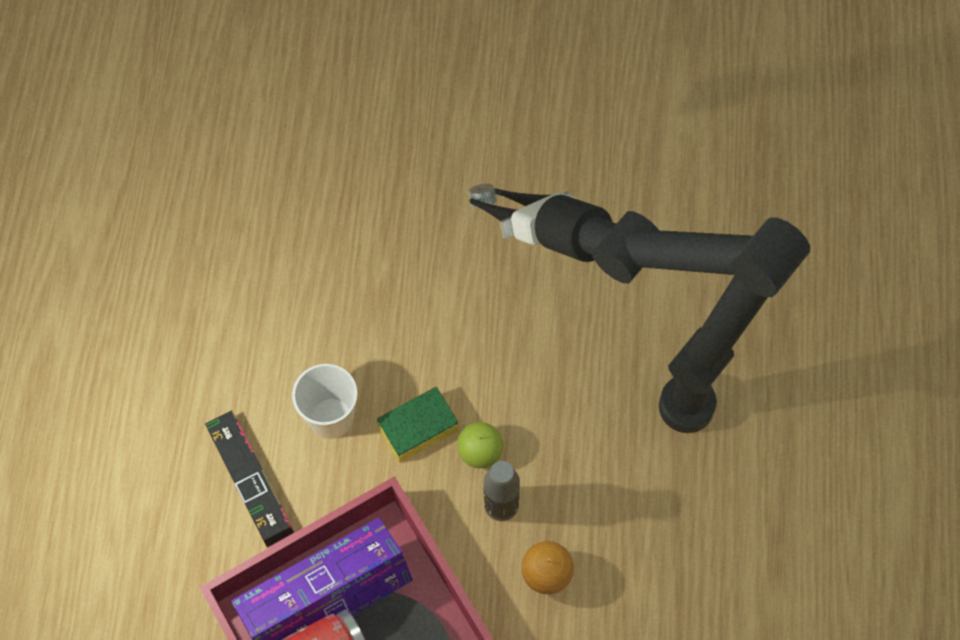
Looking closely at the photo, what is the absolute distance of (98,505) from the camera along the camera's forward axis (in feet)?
7.576

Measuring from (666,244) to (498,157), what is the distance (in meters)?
0.641

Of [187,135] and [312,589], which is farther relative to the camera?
[187,135]

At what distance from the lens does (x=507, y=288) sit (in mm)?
2435

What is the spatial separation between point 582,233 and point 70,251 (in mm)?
850

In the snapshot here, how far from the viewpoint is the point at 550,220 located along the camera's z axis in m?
2.083

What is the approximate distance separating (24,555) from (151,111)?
718 millimetres

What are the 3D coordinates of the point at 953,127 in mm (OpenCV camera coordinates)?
(732, -298, 2536)

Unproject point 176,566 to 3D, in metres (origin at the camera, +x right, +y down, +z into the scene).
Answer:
(-0.421, 0.342, 2.274)

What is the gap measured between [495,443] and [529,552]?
0.532ft

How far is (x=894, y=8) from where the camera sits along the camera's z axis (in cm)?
262.1

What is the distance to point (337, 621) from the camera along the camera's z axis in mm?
2138

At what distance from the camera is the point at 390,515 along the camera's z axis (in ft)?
7.537

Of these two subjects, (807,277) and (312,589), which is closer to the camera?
(312,589)

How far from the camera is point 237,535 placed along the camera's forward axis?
2291 mm

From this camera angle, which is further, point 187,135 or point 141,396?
point 187,135

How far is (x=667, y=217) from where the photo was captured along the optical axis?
97.59 inches
